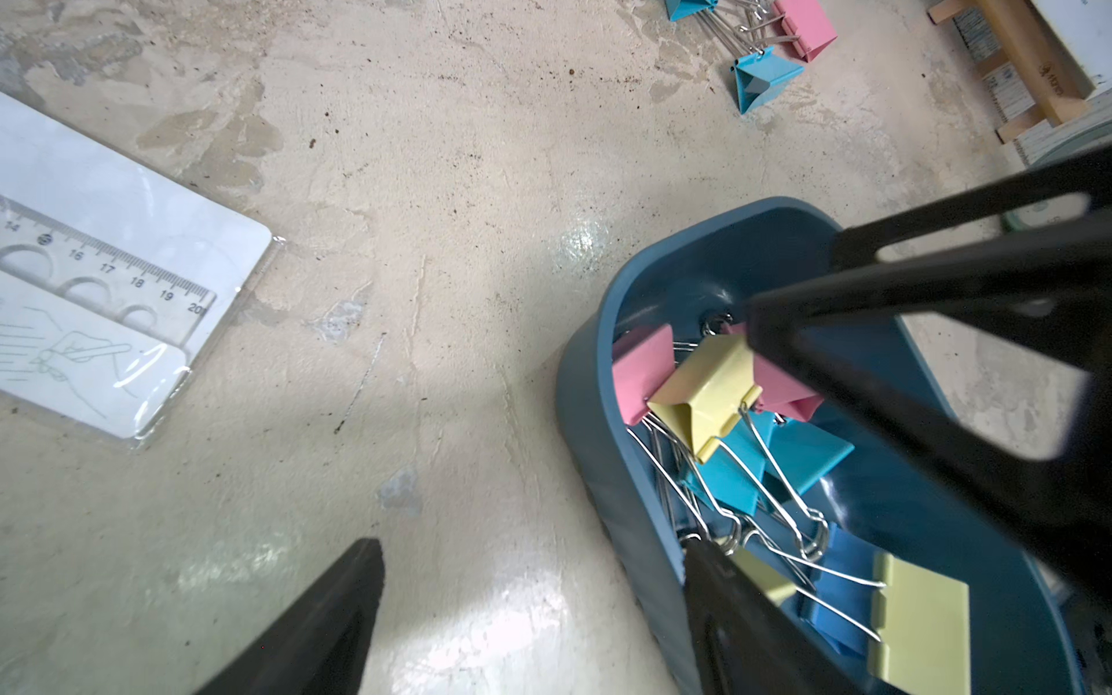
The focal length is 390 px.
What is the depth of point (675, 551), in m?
0.113
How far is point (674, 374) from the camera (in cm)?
18.0
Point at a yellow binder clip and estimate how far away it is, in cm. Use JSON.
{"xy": [708, 387], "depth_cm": 16.4}
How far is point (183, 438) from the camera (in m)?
0.130
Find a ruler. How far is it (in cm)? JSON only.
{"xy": [106, 291], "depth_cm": 12.8}
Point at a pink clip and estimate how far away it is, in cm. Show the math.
Position in the image: (643, 351)
Edges: (640, 327), (647, 413)
Apparent size = sqrt((647 - 640)^2 + (413 - 327)^2) = 86 px
Actual size: about 3.8 cm
Distance = focal length * actual size / apparent size = 390 * 3.8 / 86 = 17.2 cm
